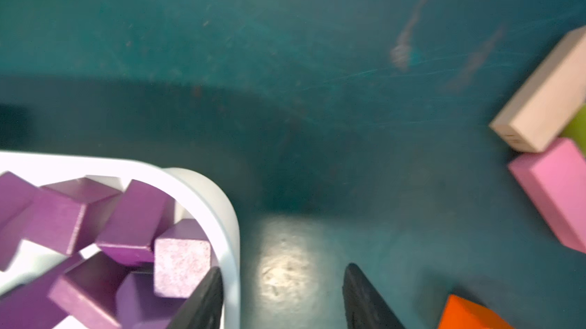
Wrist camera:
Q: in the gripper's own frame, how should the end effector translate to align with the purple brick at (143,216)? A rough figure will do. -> left: 74 mm; up: 2 mm
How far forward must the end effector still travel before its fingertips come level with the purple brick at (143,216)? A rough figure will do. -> 35 mm
